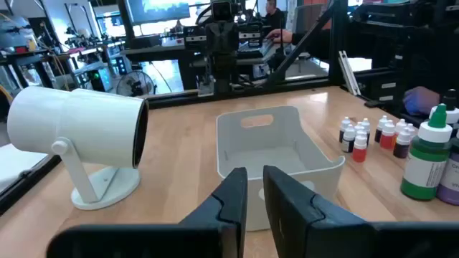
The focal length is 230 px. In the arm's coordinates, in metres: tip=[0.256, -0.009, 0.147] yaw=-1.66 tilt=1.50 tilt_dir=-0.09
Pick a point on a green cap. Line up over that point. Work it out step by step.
Green cap: pixel (437, 122)
Spot straight below the gripper: below the image
Error right in the image ~ 0.207 m
Error up in the image ~ 0.136 m
Image right, in the arm's axes = (cos(yaw), sin(yaw)) = (cos(-1.66), sin(-1.66)) = (-0.089, -0.996)
Image up, in the arm's axes = (-sin(yaw), cos(yaw)) = (0.996, -0.089)
Move = error right * image right + error up * image up = 0.207 * (-0.089, -0.996) + 0.136 * (0.996, -0.089) = (0.117, -0.218) m
Goal = tip + move = (0.256, -0.009) + (0.117, -0.218) = (0.373, -0.227) m
Length of the move = sqrt(0.117**2 + (-0.218)**2) = 0.247 m
Lined up before moving (within 0.02 m)? 0.247 >= 0.02, so no
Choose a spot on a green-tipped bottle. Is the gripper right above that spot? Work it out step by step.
Green-tipped bottle: pixel (431, 145)
Spot straight below the gripper: below the image
Error right in the image ~ 0.202 m
Error up in the image ~ 0.132 m
Image right, in the arm's axes = (cos(yaw), sin(yaw)) = (cos(-1.66), sin(-1.66)) = (-0.089, -0.996)
Image up, in the arm's axes = (-sin(yaw), cos(yaw)) = (0.996, -0.089)
Move = error right * image right + error up * image up = 0.202 * (-0.089, -0.996) + 0.132 * (0.996, -0.089) = (0.113, -0.213) m
Goal = tip + move = (0.256, -0.009) + (0.113, -0.213) = (0.369, -0.222) m
Length of the move = sqrt(0.113**2 + (-0.213)**2) = 0.241 m
Lined up (within 0.02 m)? 0.241 >= 0.02, so no
